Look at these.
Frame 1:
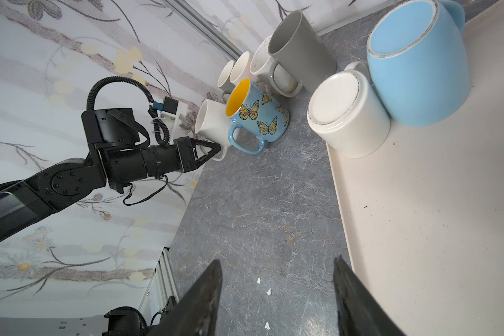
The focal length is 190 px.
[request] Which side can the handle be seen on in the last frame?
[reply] Right
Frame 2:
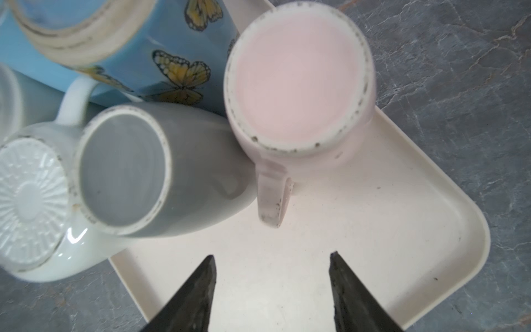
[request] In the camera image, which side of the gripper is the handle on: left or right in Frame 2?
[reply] Left
